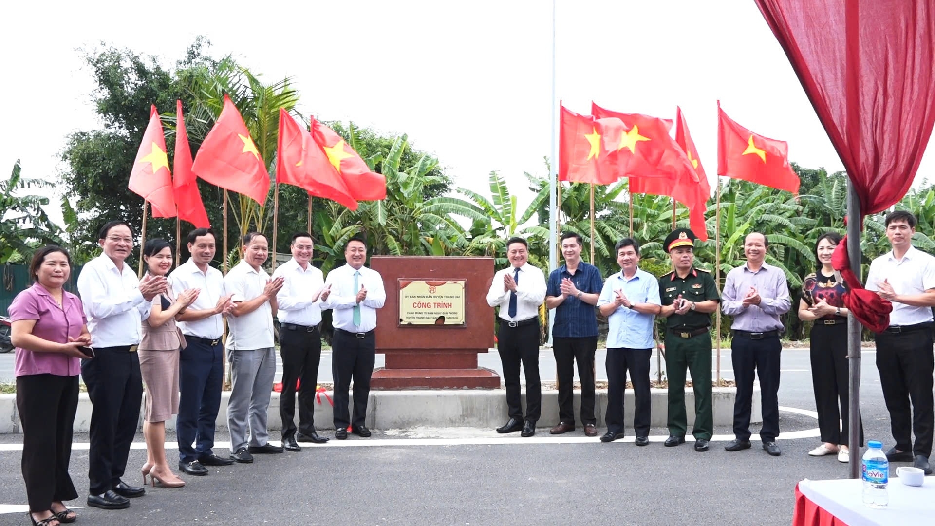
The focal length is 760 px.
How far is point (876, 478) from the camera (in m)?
2.51
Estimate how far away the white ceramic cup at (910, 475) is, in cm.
279.3
